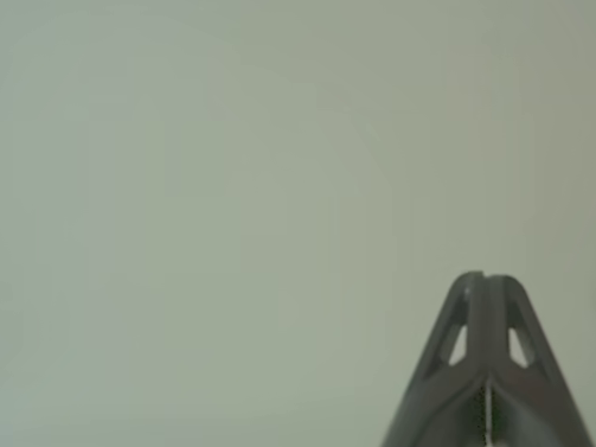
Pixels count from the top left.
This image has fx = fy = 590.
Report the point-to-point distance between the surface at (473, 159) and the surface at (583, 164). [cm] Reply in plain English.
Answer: The distance from the surface at (473, 159) to the surface at (583, 164) is 12.9 cm.
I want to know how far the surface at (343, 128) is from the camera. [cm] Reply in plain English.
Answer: From the viewpoint of this photo, the surface at (343, 128) is 64.3 cm away.
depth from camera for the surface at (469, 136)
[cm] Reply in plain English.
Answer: The distance between the lens and the surface at (469, 136) is 62.3 cm.
